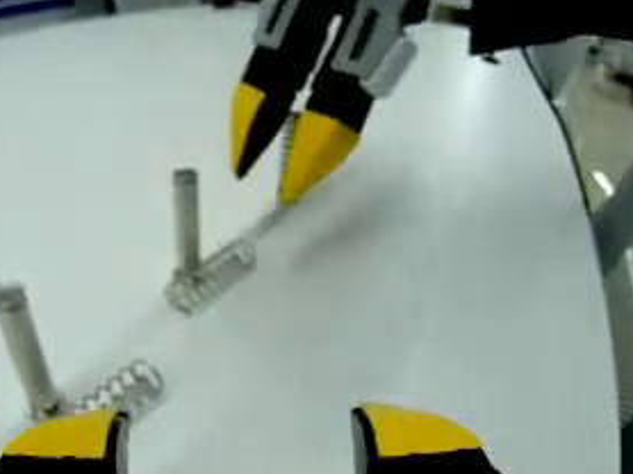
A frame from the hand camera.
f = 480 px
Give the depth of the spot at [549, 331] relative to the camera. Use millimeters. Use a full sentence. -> The z-distance from the camera to the spot at [549, 331] is 231 millimeters.
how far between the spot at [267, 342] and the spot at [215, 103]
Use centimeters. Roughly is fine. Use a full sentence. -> distance from the spot at [267, 342] to the spot at [215, 103] is roughly 35 centimeters
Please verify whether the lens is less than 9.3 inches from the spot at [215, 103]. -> No.
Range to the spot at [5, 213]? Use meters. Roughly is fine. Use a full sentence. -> The distance from the camera to the spot at [5, 213] is 0.26 meters.
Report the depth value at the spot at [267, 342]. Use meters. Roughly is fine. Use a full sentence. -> The z-distance from the camera to the spot at [267, 342] is 0.21 meters.
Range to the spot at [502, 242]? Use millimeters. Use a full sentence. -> The camera is separated from the spot at [502, 242] by 304 millimeters.
